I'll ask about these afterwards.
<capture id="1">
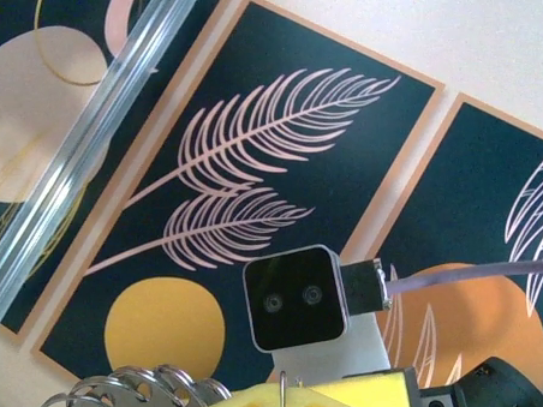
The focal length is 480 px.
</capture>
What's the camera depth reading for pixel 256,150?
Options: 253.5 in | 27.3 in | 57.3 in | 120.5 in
27.3 in
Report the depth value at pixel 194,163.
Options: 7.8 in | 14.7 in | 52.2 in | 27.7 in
27.7 in
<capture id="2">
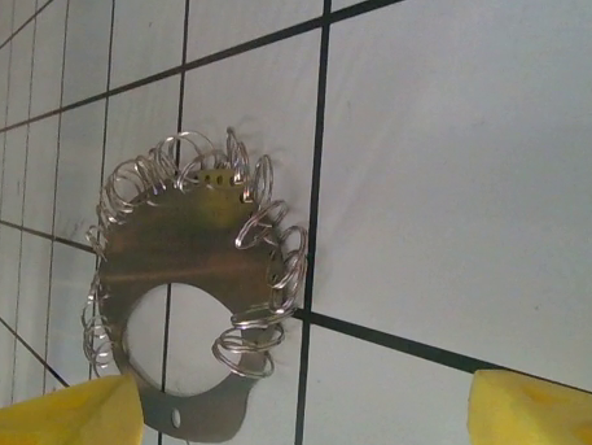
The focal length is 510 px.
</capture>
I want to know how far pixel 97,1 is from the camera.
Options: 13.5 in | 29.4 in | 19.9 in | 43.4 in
13.5 in
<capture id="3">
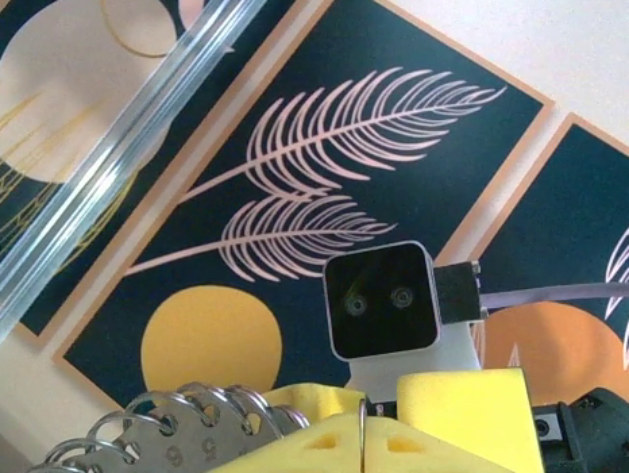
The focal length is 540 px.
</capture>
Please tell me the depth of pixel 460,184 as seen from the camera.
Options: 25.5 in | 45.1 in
25.5 in
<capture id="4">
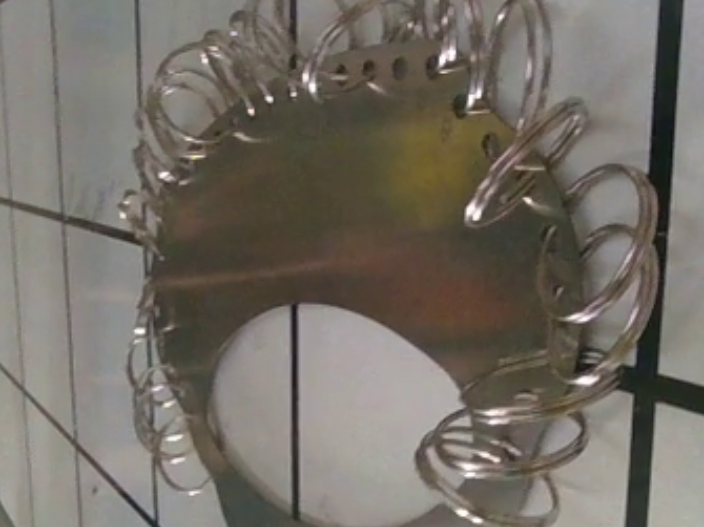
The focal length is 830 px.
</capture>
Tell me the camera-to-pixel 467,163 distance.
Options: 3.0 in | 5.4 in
5.4 in
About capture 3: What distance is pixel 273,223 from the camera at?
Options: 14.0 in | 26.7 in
26.7 in
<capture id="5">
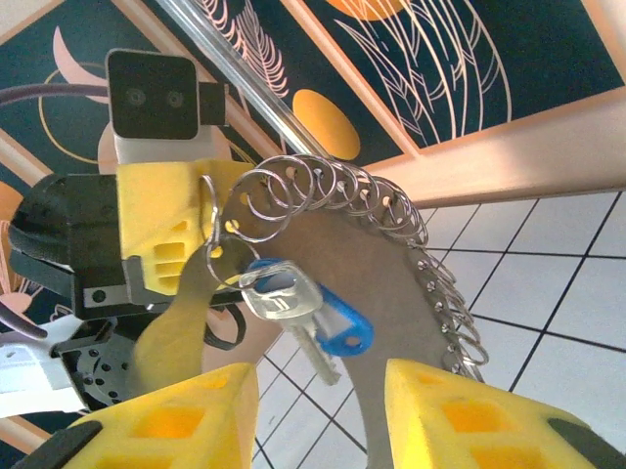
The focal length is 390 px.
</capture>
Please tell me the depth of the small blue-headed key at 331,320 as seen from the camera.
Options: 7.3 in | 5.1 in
5.1 in
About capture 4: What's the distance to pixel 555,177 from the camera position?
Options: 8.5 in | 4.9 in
4.9 in
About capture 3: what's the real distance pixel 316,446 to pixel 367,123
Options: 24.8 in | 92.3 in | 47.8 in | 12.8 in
24.8 in
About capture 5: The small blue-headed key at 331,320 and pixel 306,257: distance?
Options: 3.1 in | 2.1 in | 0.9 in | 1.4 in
0.9 in
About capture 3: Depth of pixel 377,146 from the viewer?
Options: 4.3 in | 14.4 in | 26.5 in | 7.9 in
26.5 in
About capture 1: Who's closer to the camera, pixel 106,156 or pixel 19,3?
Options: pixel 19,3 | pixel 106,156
pixel 19,3
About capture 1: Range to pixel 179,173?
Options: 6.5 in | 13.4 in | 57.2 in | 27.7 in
27.7 in
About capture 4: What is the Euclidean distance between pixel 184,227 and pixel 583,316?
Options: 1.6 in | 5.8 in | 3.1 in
5.8 in
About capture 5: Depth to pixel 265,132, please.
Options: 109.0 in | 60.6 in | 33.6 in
33.6 in
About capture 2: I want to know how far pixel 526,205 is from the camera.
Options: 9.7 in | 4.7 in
4.7 in
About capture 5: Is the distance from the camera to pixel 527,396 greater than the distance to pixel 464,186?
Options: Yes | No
No
